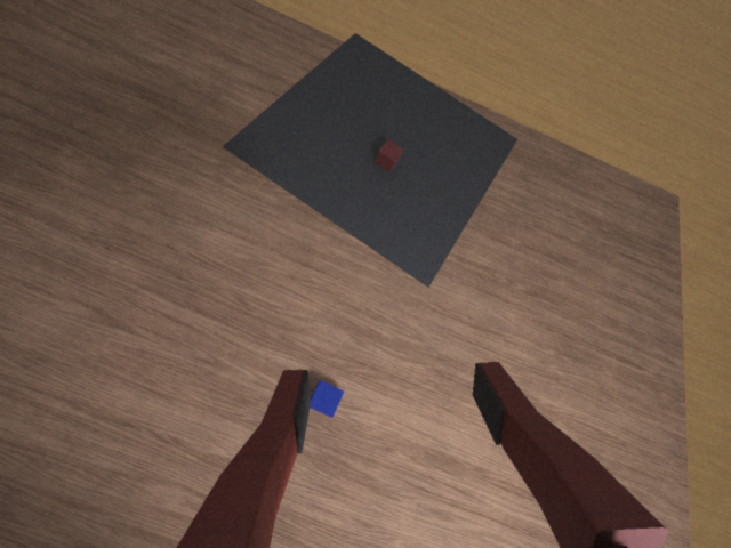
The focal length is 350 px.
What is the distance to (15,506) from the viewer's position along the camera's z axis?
1.170 ft

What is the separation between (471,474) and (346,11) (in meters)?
2.197

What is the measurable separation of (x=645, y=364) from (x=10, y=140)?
1.004 m

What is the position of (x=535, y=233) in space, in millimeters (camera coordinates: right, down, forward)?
(298, -71, 623)

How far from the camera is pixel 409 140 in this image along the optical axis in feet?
2.099

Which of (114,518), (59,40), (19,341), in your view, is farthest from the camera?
(59,40)

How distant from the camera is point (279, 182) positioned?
1.817ft

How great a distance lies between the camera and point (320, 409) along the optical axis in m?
0.417

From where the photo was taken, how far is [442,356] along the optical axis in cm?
50.6

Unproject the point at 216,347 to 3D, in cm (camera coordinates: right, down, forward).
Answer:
(-18.9, 9.3, 44.9)

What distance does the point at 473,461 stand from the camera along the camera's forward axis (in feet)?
1.518

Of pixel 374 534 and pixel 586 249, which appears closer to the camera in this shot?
pixel 374 534

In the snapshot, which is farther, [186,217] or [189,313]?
[186,217]

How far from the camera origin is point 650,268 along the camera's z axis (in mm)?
648

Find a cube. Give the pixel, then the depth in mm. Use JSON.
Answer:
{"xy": [326, 399], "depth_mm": 423}

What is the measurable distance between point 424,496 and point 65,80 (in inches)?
30.97

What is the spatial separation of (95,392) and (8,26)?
599 mm

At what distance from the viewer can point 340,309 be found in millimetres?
500
